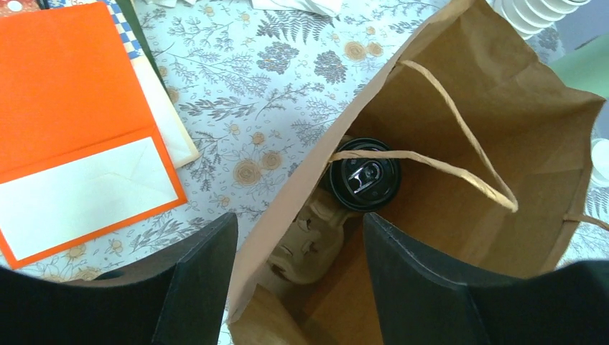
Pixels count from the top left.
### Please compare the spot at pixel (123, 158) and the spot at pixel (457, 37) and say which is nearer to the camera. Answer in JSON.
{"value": "spot at pixel (457, 37)"}

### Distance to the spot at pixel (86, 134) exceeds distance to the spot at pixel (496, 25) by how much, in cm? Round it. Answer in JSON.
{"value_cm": 17}

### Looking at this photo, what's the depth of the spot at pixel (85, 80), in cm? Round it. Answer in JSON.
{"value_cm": 37}

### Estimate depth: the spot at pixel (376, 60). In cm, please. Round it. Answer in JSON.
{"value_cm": 55}

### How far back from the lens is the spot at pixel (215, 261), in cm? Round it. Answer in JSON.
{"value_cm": 11}

